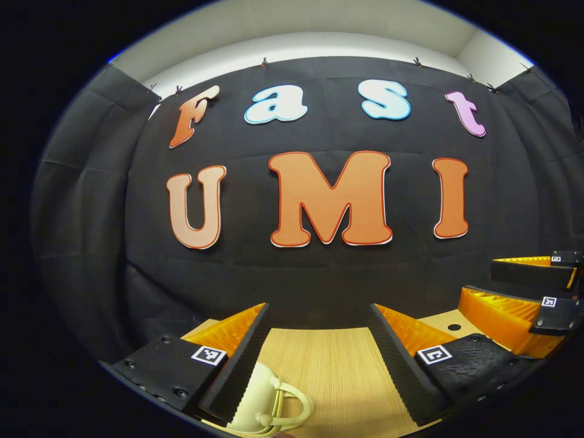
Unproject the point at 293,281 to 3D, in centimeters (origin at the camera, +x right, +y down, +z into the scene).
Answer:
(0.1, 23.3, 61.5)

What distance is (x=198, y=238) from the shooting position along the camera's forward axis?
0.663 metres

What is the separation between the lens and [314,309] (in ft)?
2.013

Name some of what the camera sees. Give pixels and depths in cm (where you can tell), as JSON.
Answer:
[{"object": "cream suitcase", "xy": [268, 401]}, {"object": "wooden table", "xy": [320, 359], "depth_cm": 46.2}]

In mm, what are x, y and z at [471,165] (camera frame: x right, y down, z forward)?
(663, -243, 475)

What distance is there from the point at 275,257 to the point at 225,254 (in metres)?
0.184

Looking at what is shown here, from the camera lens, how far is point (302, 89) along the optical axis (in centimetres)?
60.3

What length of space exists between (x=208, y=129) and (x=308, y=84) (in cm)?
44.4

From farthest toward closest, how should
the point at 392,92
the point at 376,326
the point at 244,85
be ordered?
the point at 244,85 → the point at 392,92 → the point at 376,326

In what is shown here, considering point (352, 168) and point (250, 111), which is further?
point (250, 111)

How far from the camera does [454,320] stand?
467mm

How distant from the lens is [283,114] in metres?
0.615

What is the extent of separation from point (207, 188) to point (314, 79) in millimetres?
640

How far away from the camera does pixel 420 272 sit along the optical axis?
1.731 ft

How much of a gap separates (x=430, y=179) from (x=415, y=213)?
148 mm

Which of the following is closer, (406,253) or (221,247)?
(406,253)

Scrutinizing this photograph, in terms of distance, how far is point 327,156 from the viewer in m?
0.575

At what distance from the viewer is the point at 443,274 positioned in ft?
1.675
